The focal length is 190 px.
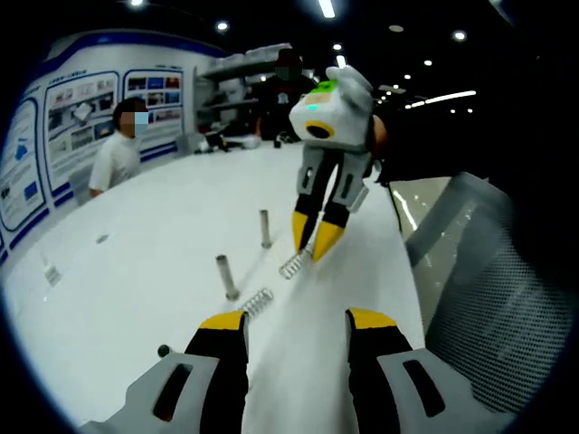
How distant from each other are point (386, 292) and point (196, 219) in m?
0.35

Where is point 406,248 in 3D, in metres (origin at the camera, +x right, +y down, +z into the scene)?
(0.195, 0.045, 0.289)

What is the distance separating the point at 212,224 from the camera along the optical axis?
336mm

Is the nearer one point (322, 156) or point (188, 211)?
point (322, 156)

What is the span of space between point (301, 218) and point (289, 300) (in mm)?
93

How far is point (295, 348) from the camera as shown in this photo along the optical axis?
149 millimetres

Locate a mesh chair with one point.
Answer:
(507, 299)

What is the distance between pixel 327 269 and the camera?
243mm

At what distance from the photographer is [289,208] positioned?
397 mm

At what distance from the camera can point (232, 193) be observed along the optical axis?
477mm

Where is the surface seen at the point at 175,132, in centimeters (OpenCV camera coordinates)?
(-149.1, -112.9, 188.5)

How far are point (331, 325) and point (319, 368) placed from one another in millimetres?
49

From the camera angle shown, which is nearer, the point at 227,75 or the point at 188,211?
the point at 188,211

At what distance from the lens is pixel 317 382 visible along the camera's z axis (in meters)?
0.12

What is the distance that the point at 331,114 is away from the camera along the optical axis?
0.460 feet

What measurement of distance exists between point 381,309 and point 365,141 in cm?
18.1

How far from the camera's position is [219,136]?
106.1 cm
